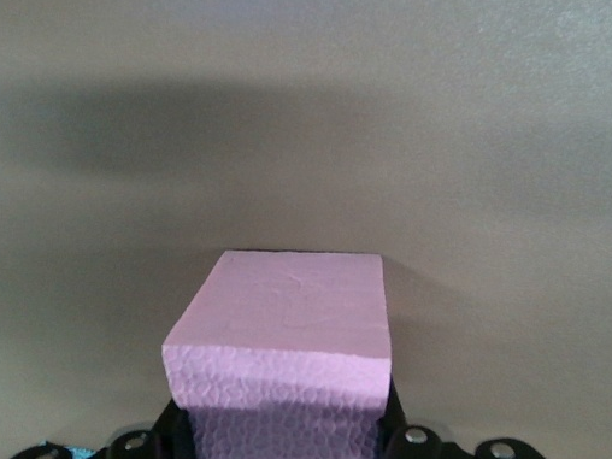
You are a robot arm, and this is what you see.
Question: Estimate how far from the lens the pink block near (x=287, y=382) is.
Answer: 0.118 meters.

Question: Estimate how far from the lens the spot at pixel (x=200, y=131) is.
Answer: 0.170 meters.

Question: Estimate how far from the lens the spot at pixel (x=518, y=287) is.
Answer: 0.168 meters.

Question: Estimate how far from the lens the spot at pixel (x=357, y=416) is.
Answer: 0.120 meters.

Question: Estimate how far from the lens the spot at pixel (x=180, y=274) is.
Answer: 0.192 meters.

